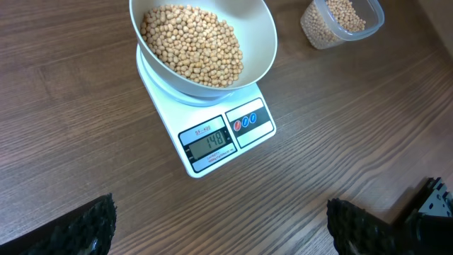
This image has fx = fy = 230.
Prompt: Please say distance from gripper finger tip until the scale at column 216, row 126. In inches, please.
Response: 8.5 in.

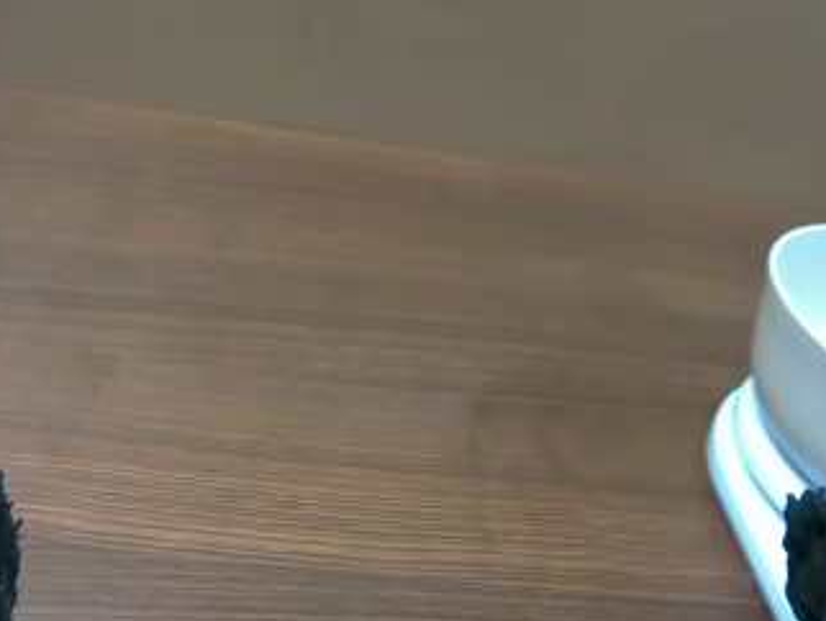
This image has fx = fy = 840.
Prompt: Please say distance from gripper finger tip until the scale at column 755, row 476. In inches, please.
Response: 11.1 in.

